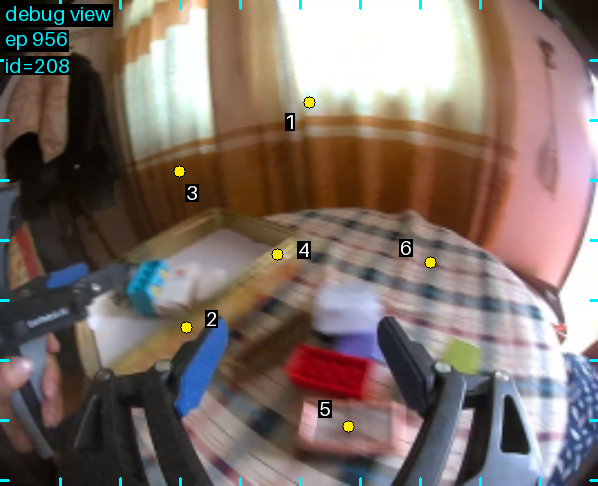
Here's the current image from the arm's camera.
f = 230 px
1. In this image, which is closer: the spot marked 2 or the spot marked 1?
the spot marked 2
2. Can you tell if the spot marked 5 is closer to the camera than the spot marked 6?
yep
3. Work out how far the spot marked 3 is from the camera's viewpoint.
approximately 937 millimeters
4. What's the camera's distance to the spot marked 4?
approximately 245 millimeters
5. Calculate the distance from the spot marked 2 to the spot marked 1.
approximately 637 millimeters
